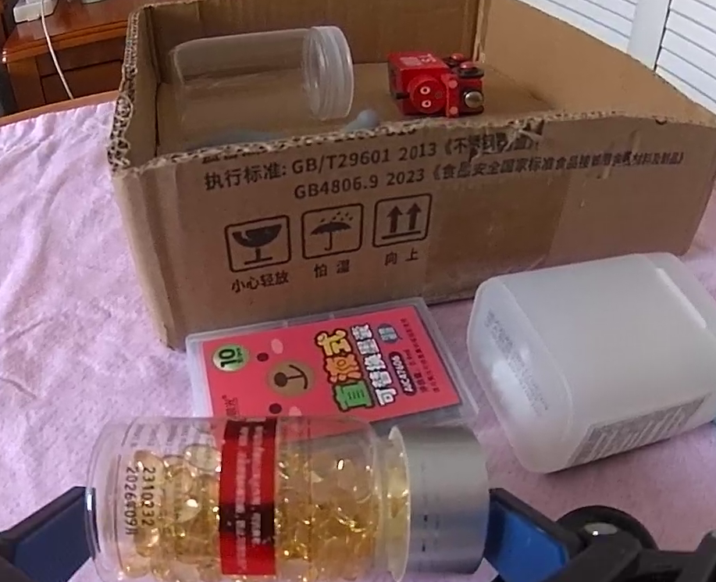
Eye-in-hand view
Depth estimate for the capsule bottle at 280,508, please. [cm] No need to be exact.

11 cm.

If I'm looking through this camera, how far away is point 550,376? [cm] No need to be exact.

16 cm.

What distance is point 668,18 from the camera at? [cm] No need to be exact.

55 cm.

